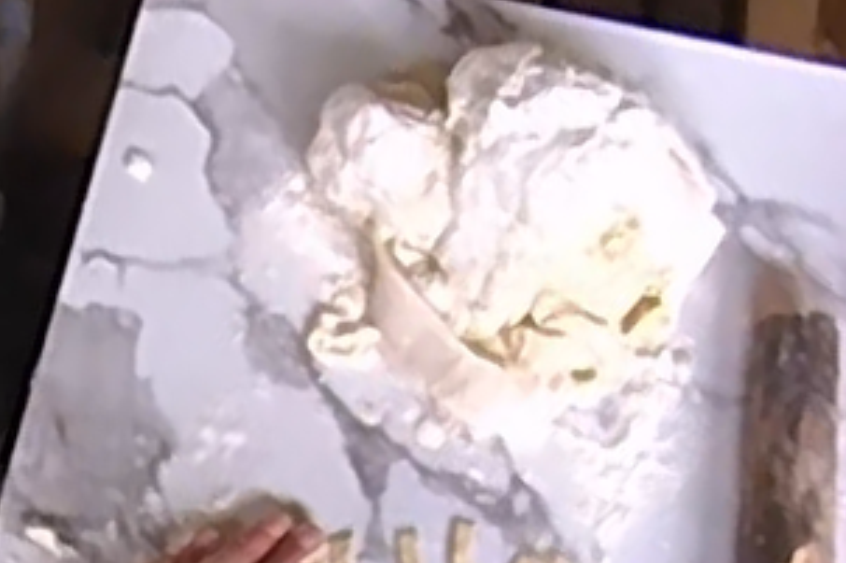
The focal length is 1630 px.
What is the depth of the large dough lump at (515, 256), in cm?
69.6
